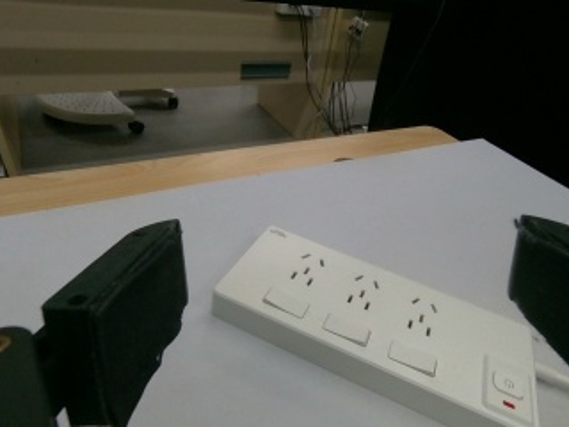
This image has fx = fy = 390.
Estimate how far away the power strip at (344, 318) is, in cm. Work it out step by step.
Physical size ≈ 21.0 cm
Endpoints: (229, 272), (534, 395)
Size in pixels = sqrt((534 - 229)^2 + (395 - 272)^2) = 329 px
Distance = focal length * physical size / size in pixels = 390 * 21.0 / 329 = 24.9 cm
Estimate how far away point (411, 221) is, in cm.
40.6
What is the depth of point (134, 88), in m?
1.33
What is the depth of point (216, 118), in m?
1.99
